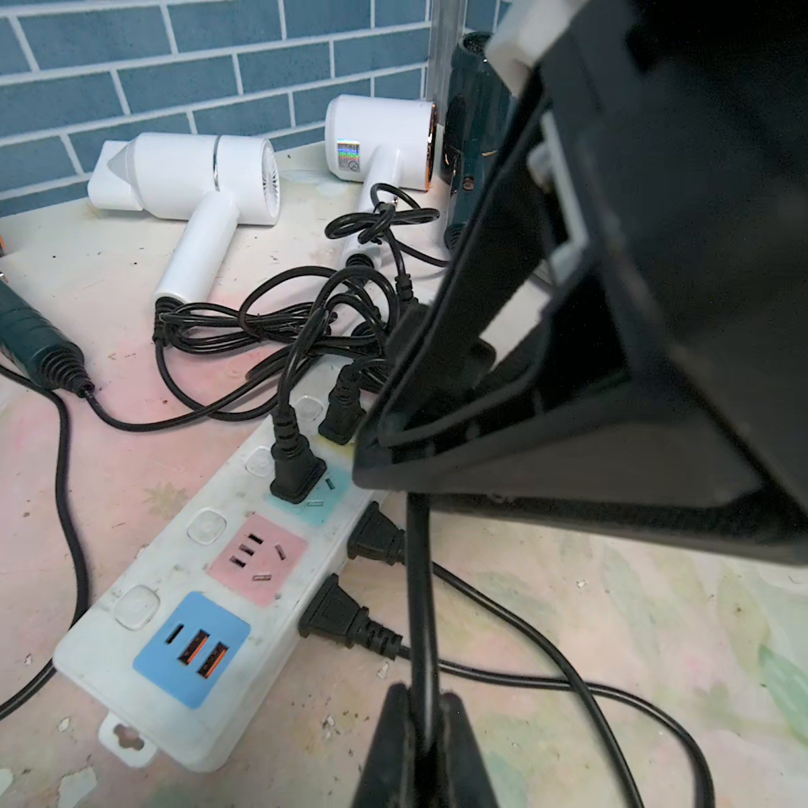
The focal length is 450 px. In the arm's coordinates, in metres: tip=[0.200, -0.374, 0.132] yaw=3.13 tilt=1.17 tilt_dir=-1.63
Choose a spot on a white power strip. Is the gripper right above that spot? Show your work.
White power strip: at (178, 649)
Where the gripper would land: (412, 689)
Gap right in the image ≈ -0.084 m
Gap up in the image ≈ 0.033 m
Image right, in the arm's axes = (cos(yaw), sin(yaw)) = (cos(3.13), sin(3.13)) = (-1.000, 0.012)
Image up, in the arm's axes = (-sin(yaw), cos(yaw)) = (-0.012, -1.000)
Move = gap right × image right + gap up × image up = -0.084 × (-1.000, 0.012) + 0.033 × (-0.012, -1.000) = (0.084, -0.034) m
Goal = tip + move = (0.200, -0.374) + (0.084, -0.034) = (0.284, -0.408) m
Length of the move = √(0.084² + (-0.034)²) = 0.091 m
Lined up (within 0.02 m)? 0.091 ≥ 0.02, so no
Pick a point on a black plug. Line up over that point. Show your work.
Black plug: at (334, 618)
Where the gripper would land: (412, 689)
Gap right in the image ≈ -0.025 m
Gap up in the image ≈ 0.049 m
Image right, in the arm's axes = (cos(yaw), sin(yaw)) = (cos(3.13), sin(3.13)) = (-1.000, 0.012)
Image up, in the arm's axes = (-sin(yaw), cos(yaw)) = (-0.012, -1.000)
Move = gap right × image right + gap up × image up = -0.025 × (-1.000, 0.012) + 0.049 × (-0.012, -1.000) = (0.024, -0.049) m
Goal = tip + move = (0.200, -0.374) + (0.024, -0.049) = (0.224, -0.423) m
Length of the move = √(0.024² + (-0.049)²) = 0.055 m
Lined up before the move (within 0.02 m)? 0.055 ≥ 0.02, so no
